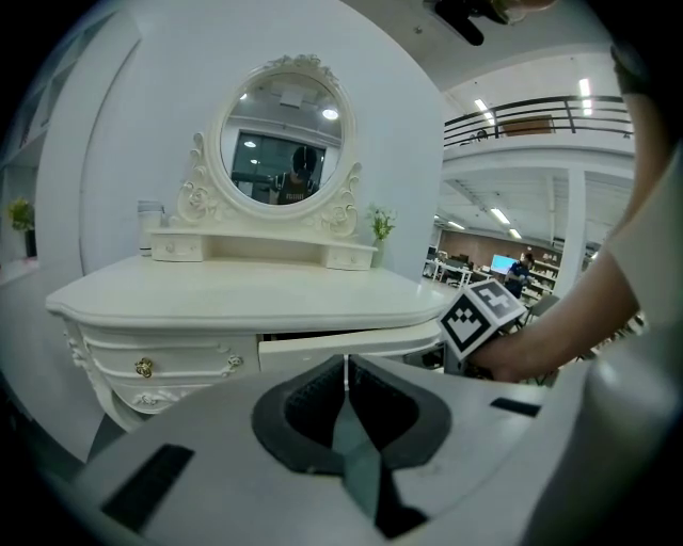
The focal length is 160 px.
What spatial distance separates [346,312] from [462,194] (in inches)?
159.73

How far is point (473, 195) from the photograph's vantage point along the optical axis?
291.8 cm

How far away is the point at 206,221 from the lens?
0.42 meters

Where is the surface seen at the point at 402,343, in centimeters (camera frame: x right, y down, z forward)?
(10.5, 12.2, 25.3)

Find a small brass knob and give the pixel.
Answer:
(144, 367)

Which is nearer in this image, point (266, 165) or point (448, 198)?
point (266, 165)

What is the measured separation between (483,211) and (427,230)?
418.8cm

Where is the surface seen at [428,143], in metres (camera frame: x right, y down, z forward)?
(0.504, -0.759, 0.713)

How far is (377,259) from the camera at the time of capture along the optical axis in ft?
2.21

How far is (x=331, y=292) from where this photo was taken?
33.3cm

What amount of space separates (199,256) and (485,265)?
637.4 centimetres

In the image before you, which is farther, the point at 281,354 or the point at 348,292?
the point at 348,292

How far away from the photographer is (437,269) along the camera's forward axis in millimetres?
4904

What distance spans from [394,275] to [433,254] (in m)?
5.13

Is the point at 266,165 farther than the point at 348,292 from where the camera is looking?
Yes

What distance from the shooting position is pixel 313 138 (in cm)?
50.9

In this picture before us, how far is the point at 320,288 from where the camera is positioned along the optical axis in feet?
1.14

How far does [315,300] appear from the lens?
0.28 m
